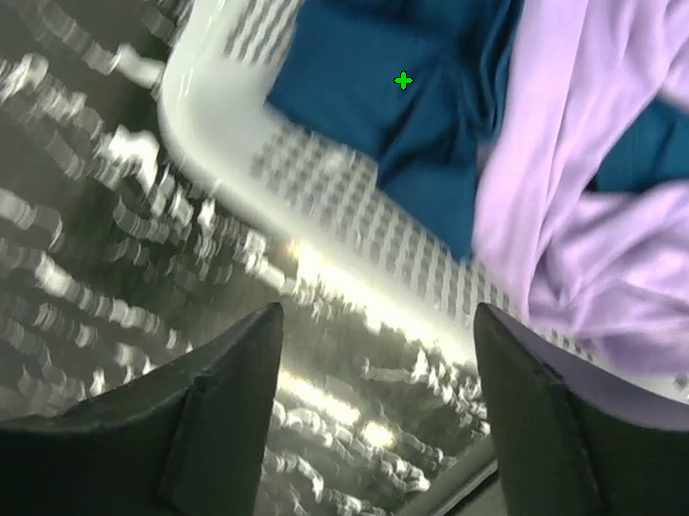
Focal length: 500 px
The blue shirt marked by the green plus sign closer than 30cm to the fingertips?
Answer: yes
